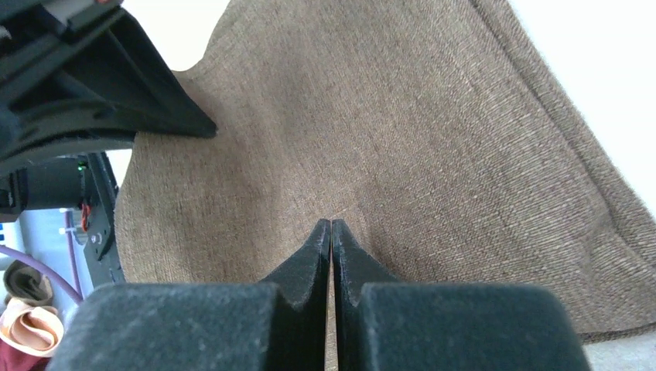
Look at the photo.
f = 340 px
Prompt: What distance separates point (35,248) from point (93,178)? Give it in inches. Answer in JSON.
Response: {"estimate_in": 14.4}

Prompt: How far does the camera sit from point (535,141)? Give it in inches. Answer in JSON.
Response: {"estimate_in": 4.8}

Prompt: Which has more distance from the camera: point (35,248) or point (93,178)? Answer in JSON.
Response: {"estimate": "point (35,248)"}

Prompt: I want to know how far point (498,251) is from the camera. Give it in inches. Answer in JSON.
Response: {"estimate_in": 5.0}

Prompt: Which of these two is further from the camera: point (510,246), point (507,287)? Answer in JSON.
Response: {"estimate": "point (510,246)"}

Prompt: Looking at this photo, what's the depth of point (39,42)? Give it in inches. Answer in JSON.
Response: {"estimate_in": 5.1}

